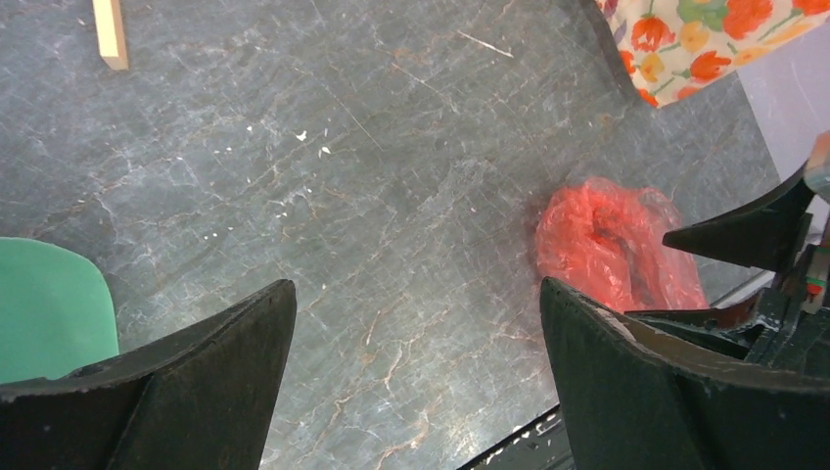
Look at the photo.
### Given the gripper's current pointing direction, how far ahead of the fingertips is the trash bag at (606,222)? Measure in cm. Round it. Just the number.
19

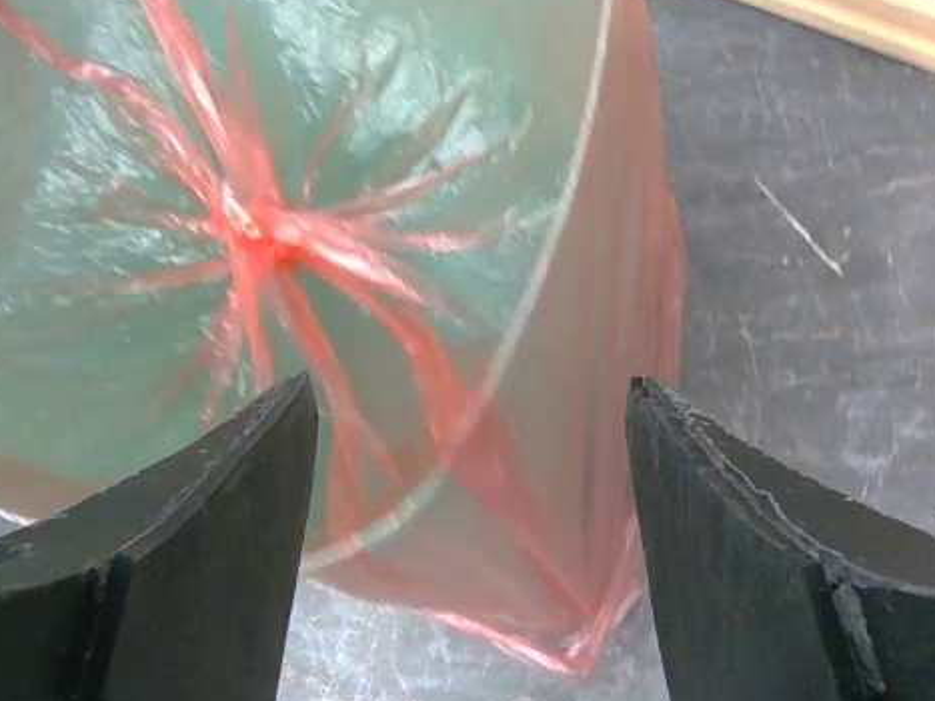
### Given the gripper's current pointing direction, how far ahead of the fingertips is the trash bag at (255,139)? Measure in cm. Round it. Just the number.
15

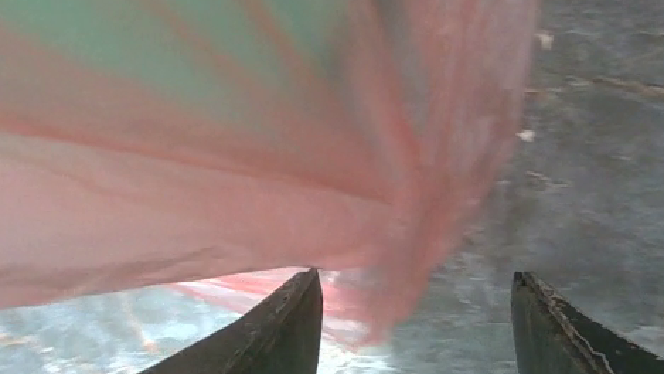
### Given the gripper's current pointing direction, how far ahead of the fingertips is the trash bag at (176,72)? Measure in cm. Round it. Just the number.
6

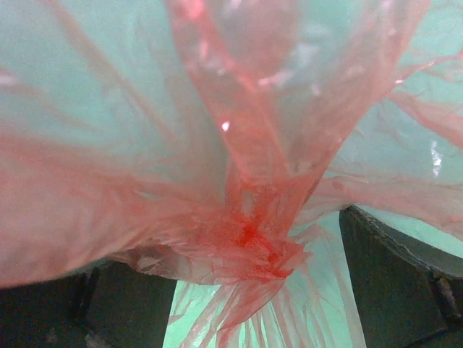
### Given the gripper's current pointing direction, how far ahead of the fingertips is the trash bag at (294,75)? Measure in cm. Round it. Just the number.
5

